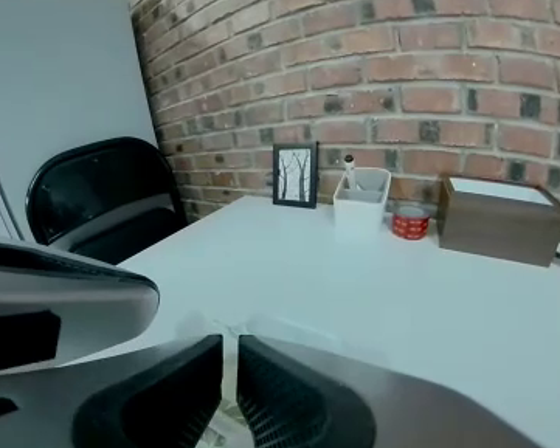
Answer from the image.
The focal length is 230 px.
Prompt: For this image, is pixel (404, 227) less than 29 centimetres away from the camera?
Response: No.

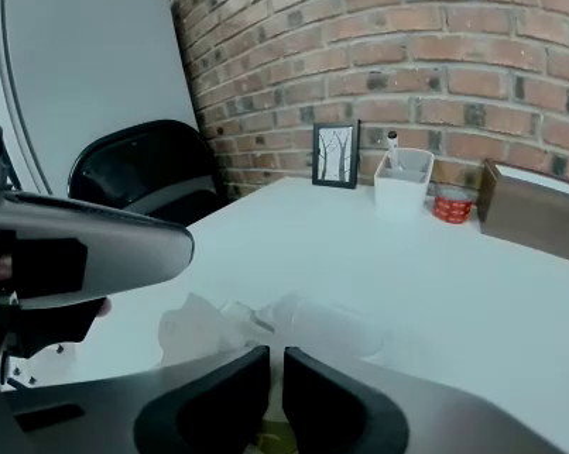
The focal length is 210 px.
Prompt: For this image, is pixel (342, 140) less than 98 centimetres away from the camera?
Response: Yes.

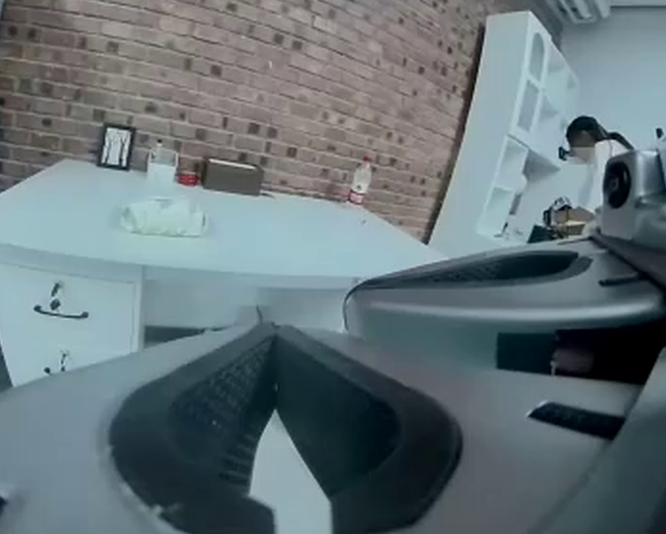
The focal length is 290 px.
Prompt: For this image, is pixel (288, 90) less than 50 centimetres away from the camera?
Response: No.

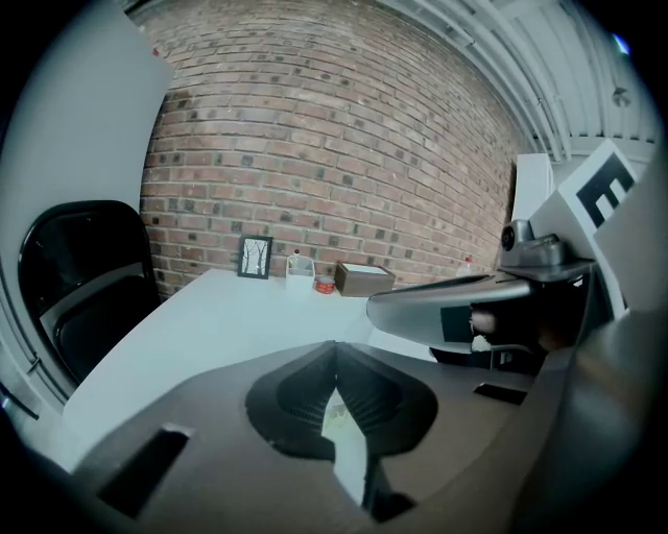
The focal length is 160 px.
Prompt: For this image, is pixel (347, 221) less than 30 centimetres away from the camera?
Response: No.

